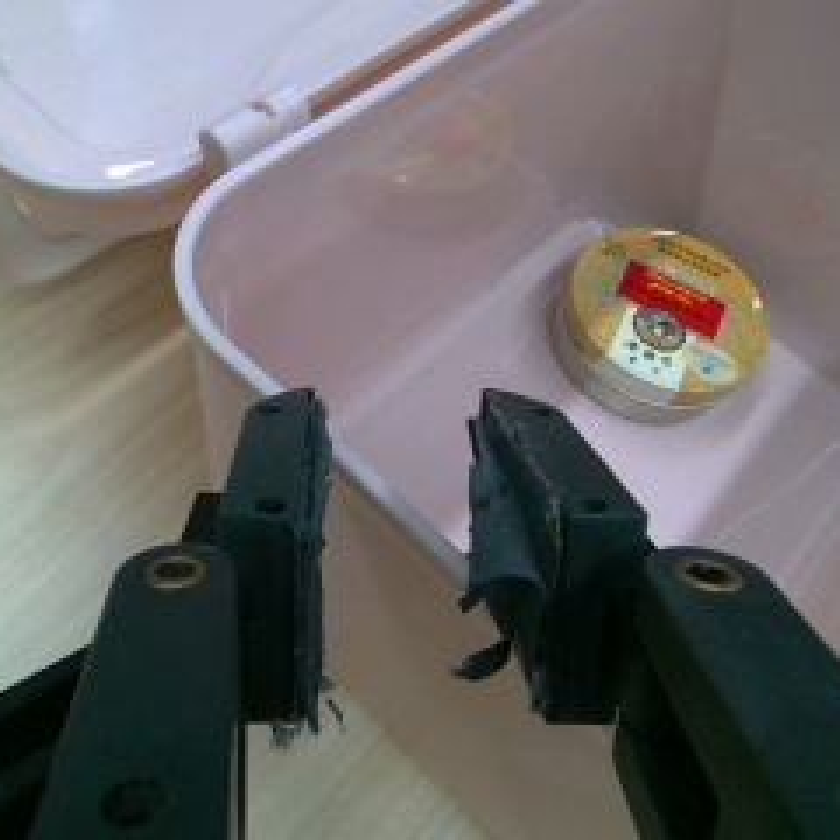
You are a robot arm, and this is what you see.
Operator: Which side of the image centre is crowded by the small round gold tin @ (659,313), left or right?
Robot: right
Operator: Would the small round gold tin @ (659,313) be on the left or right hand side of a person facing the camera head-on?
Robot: left
